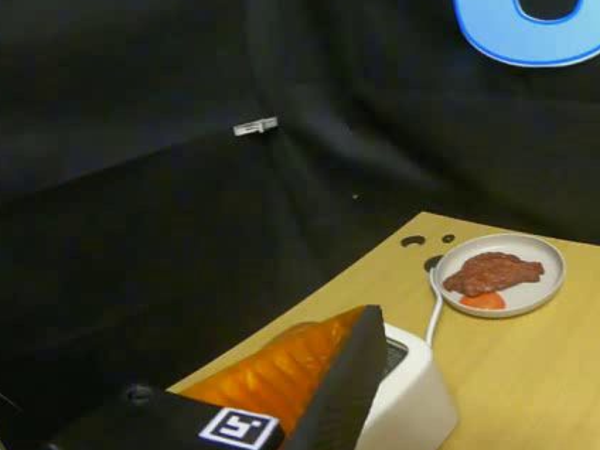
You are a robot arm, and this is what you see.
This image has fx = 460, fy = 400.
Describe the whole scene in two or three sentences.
A light wood-coloured table stands in front of a dark, draped cloth, with a plate of food and a white appliance with a cord on it. An orange and black gripper with a square printed marker reaches in from the bottom. Part of a blue shape shows in the top right corner.
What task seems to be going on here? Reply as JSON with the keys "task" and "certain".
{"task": "a gripper working around a white appliance on a table, exact goal unclear", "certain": false}
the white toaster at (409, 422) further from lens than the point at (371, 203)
nope
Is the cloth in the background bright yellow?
No, the background cloth is black.
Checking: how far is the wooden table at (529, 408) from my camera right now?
Its depth is about 45.5 centimetres.
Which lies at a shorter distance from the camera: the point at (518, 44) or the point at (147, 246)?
Should be the point at (518, 44).
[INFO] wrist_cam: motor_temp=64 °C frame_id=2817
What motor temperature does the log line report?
64 °C
